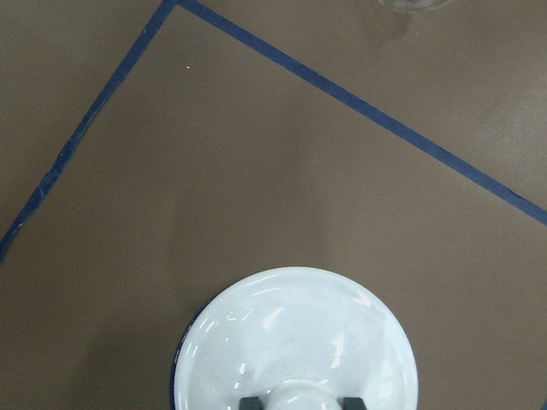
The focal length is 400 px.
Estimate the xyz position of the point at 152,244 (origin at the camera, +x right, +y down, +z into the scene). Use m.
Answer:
(-0.088, 0.027, 0.288)

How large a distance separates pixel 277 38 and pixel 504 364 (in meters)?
0.29

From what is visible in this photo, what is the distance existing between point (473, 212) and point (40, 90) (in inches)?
13.10

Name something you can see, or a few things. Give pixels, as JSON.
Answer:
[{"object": "white domed lid", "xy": [296, 342]}]

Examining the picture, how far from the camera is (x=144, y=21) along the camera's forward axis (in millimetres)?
300

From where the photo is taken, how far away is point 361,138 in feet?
0.97

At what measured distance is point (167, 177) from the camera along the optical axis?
29.2 cm

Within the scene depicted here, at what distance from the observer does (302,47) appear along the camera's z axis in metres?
0.30

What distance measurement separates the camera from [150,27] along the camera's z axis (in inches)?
11.77

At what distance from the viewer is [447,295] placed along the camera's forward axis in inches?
11.35

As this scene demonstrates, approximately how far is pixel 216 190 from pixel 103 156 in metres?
0.09

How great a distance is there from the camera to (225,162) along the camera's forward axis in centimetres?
29.3

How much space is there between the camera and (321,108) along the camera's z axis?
297 millimetres

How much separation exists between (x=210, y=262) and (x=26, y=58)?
206mm

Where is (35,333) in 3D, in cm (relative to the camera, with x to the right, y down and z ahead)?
(-16.9, 9.0, 28.1)
